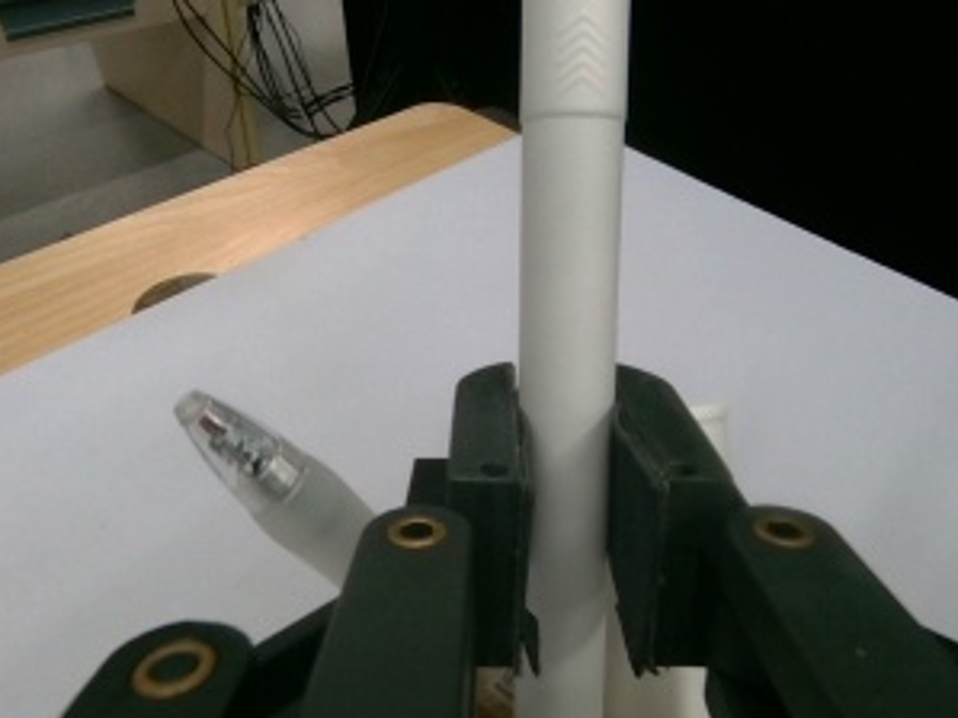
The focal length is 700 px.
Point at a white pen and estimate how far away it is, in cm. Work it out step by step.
Pixel: (568, 322)
Opposite edges: (517, 382), (613, 385)
Size in the image = √((613 − 517)² + (385 − 382)²) = 96 px
Physical size ≈ 1.3 cm
Depth = focal length × physical size ÷ size in the image = 700 × 1.3 ÷ 96 = 9.5 cm
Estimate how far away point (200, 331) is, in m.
0.272
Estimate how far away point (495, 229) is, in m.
0.342
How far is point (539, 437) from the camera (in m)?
0.093
